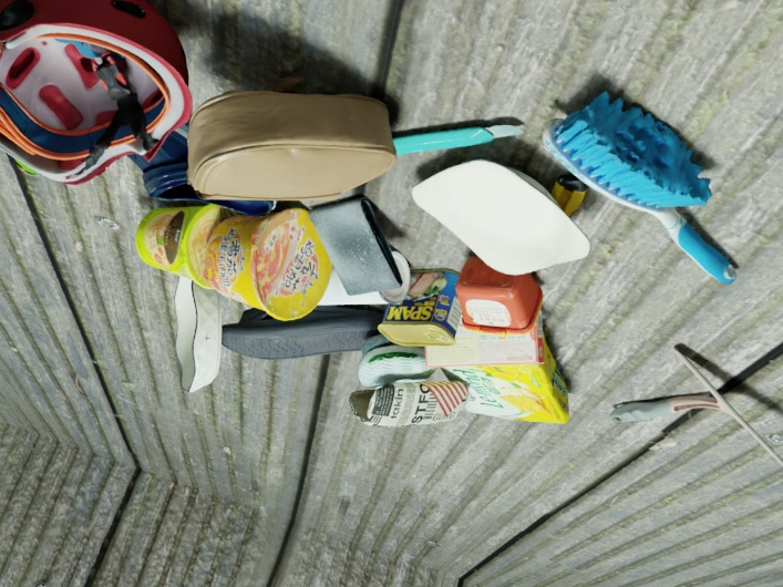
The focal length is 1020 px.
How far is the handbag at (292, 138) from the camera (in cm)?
99.9
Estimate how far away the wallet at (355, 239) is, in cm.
122.4
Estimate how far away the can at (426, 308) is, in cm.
129.7
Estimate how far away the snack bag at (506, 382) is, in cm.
142.0
